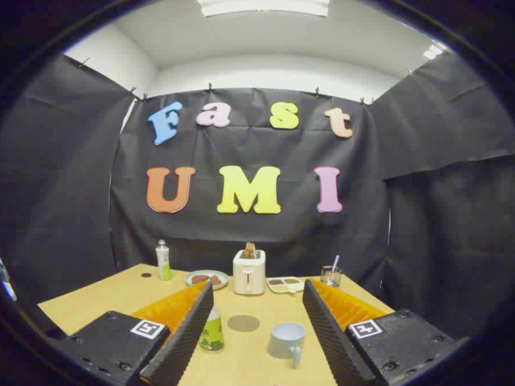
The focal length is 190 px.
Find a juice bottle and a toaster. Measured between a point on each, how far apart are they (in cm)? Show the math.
Juice bottle: pixel (212, 332), depth ≈ 26.5 cm
Toaster: pixel (250, 272), depth ≈ 64.8 cm
Offset across the image ≈ 5.2 cm
Depth offset = 64.8 - 26.5 = 38.3 cm
Total distance = √(offset across the image² + depth offset²) = √(5.2² + 38.3²) = 38.7 cm
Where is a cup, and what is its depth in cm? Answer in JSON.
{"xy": [287, 339], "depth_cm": 26.9}
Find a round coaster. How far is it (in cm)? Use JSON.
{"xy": [242, 323], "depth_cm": 43.1}
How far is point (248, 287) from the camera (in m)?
0.648
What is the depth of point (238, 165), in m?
1.032
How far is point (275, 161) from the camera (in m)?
1.041
